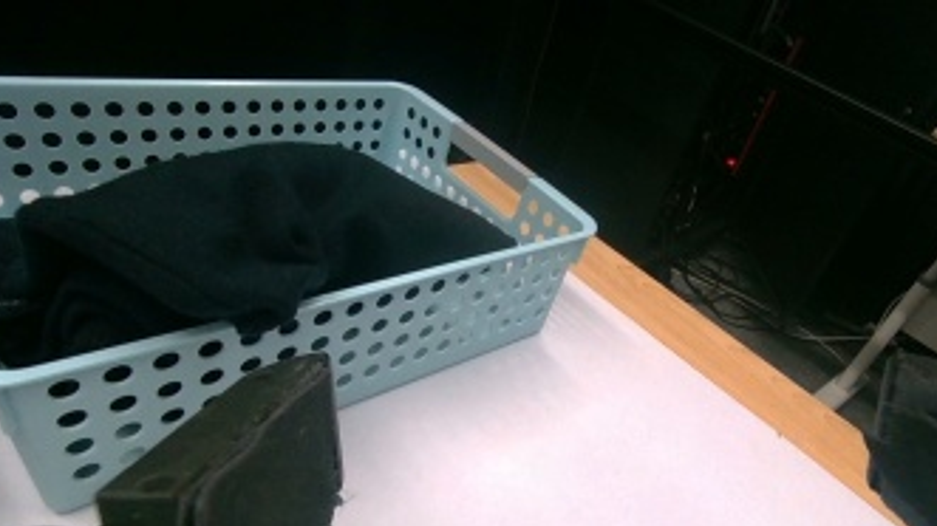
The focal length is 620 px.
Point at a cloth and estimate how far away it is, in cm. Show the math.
Position in the image: (222, 233)
Opposite edges: (214, 155), (245, 333)
Apparent span = √((245 - 214)² + (333 - 155)²) = 181 px
Actual span ≈ 6.5 cm
Distance = focal length · actual span / apparent span = 620 · 6.5 / 181 = 22.3 cm
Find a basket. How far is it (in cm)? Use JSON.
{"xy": [52, 134], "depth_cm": 32.7}
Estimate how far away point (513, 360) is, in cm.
37.9
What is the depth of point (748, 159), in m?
1.911
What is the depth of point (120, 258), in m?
0.186
